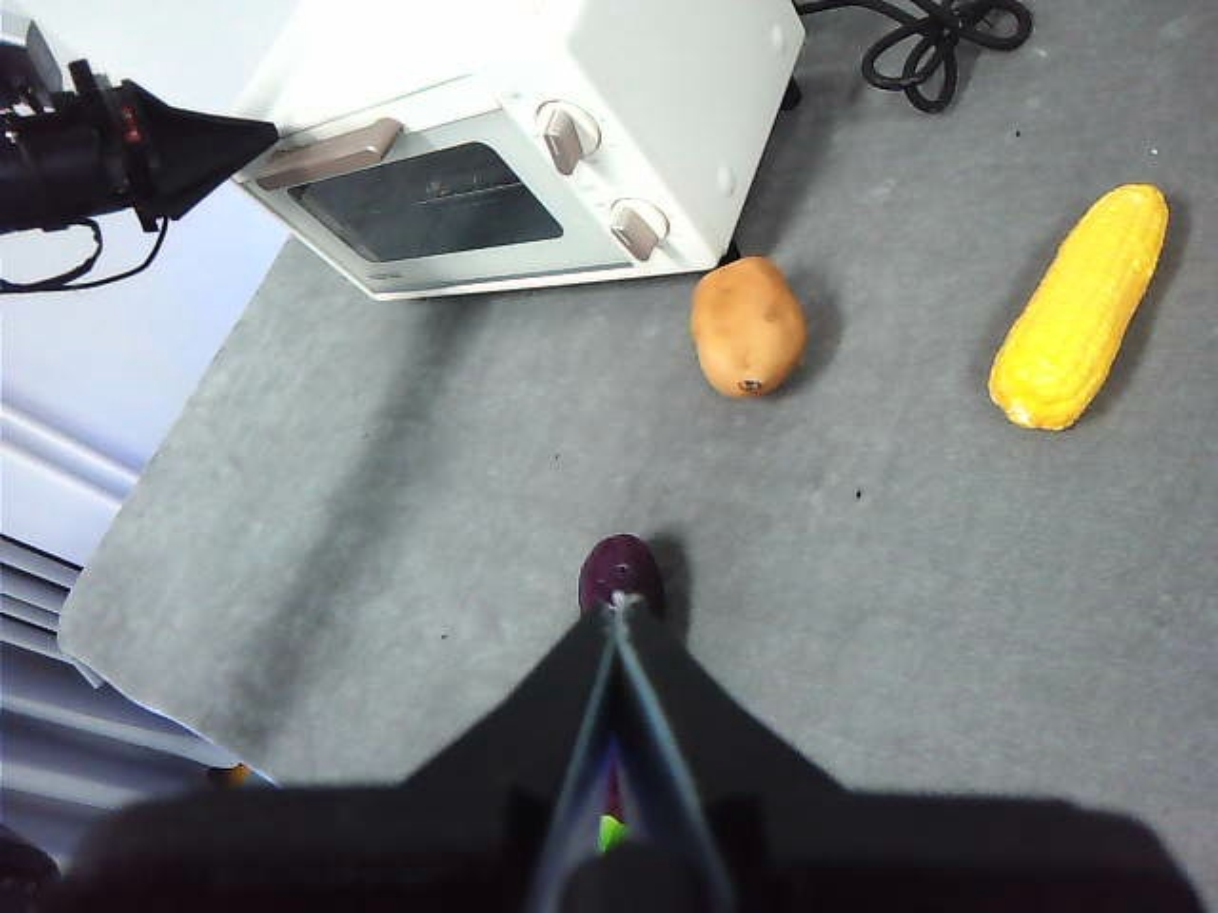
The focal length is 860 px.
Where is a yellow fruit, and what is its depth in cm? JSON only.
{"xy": [1059, 350], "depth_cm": 37.6}
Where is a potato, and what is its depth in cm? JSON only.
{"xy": [746, 318], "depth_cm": 46.5}
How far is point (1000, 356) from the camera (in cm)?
39.4
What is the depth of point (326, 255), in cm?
70.4
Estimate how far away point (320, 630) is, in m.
0.619
